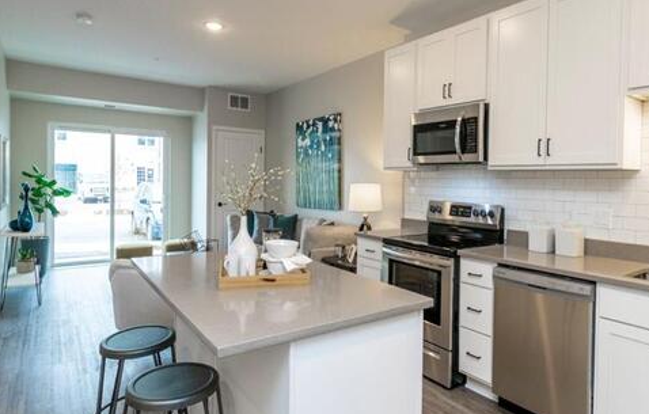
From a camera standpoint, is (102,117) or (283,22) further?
(102,117)

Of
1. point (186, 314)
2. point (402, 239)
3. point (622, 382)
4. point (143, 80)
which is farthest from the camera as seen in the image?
point (143, 80)

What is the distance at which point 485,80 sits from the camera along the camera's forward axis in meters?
2.94

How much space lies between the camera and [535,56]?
8.57ft

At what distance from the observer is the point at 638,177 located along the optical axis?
2.41 meters

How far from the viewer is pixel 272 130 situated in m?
6.95

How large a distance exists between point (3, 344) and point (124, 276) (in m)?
1.53

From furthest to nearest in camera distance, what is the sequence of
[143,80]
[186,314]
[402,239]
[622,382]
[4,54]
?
[143,80] > [4,54] > [402,239] > [622,382] > [186,314]

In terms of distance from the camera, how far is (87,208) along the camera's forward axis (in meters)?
7.11

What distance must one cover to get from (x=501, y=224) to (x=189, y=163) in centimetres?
592

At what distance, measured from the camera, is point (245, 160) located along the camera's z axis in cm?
690

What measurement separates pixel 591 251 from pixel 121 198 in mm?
6887

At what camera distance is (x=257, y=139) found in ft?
23.1

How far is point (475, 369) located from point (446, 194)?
1432 millimetres

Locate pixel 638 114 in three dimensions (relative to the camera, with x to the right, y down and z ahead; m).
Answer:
(1.78, -0.52, 2.33)

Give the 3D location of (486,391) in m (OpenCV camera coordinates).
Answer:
(1.06, 1.20, 2.80)

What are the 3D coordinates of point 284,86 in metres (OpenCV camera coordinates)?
(-0.58, -1.80, 6.46)

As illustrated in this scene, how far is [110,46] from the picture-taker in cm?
479

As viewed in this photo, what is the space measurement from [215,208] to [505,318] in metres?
5.11

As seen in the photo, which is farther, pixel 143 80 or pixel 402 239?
pixel 143 80

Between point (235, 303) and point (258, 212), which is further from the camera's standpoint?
point (258, 212)

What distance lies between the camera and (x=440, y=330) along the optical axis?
9.71 ft

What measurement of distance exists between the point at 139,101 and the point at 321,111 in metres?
2.77
